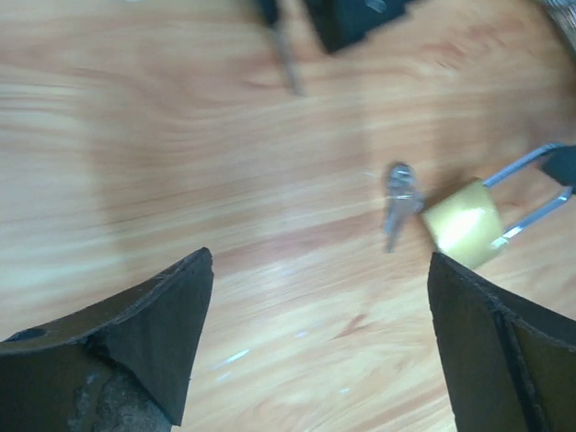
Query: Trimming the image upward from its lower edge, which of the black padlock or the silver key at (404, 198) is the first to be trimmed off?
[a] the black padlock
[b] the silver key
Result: [b]
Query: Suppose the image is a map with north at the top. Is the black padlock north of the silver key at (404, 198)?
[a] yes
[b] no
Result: [a]
